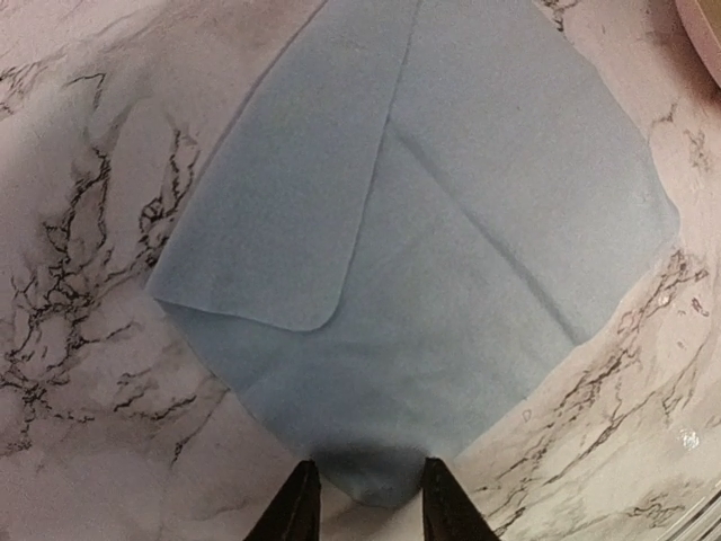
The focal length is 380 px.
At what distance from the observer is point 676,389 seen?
99mm

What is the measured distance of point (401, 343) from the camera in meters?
0.092

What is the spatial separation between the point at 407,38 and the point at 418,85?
1.4 cm

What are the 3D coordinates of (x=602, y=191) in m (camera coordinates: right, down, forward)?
(0.066, -0.024, 0.091)

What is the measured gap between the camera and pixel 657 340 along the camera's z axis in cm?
9.6

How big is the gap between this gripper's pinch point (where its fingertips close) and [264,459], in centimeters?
3.0

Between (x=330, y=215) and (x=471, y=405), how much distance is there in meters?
0.061

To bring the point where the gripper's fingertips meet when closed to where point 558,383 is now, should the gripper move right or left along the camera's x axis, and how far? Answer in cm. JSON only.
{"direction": "right", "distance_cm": 5.3}

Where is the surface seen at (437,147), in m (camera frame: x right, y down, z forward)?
(0.017, -0.032, 0.088)

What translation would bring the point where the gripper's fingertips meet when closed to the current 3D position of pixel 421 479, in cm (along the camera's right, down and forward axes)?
(1.4, 0.3, 0.2)

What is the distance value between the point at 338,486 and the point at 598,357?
0.083 meters

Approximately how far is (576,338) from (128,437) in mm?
133

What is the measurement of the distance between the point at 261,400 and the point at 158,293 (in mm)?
39

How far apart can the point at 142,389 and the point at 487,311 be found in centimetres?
9.6

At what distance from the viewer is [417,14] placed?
84 mm

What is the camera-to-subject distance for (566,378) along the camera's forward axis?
9.6 cm

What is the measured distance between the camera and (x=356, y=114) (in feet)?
0.284

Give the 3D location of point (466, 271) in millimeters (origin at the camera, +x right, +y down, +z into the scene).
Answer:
(24, -2, 91)

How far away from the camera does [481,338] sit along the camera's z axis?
9.3 cm

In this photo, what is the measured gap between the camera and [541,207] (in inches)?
3.57

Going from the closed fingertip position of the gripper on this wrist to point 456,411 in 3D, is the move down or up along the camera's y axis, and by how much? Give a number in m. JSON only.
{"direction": "up", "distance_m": 0.018}

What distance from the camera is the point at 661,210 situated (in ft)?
0.303
